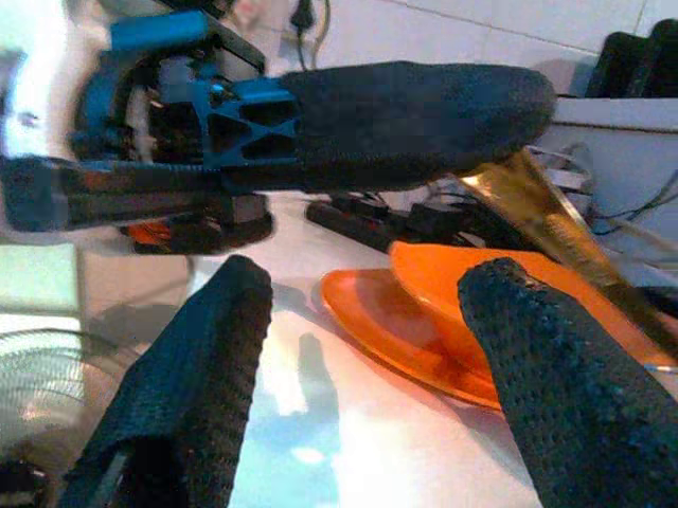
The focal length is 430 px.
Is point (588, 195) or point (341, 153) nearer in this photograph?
point (341, 153)

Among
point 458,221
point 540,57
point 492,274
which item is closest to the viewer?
point 492,274

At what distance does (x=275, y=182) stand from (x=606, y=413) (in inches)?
3.81

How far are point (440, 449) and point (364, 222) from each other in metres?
0.39

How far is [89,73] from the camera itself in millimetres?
122

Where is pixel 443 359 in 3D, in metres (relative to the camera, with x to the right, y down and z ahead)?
(0.067, 0.071, 0.273)

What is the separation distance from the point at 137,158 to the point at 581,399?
124 millimetres

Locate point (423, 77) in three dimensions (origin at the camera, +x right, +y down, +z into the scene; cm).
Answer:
(2.2, -4.5, 11.1)

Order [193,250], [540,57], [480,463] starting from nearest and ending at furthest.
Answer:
[193,250]
[480,463]
[540,57]

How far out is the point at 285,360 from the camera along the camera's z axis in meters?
0.23

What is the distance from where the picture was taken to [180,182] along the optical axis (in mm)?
112

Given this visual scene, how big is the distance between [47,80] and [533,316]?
0.428 feet

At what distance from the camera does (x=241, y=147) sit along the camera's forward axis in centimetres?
12.0

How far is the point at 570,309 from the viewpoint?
7.3 centimetres

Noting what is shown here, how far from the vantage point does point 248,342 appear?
0.08 meters

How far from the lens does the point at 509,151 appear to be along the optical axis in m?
0.11

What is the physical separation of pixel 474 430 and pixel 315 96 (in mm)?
168

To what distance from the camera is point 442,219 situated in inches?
19.12

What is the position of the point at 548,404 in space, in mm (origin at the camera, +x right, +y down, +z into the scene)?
(32, 24, 66)

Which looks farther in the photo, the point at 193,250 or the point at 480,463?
the point at 480,463

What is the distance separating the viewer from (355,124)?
113 millimetres

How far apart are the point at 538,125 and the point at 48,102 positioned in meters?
0.13

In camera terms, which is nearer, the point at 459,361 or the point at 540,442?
the point at 540,442
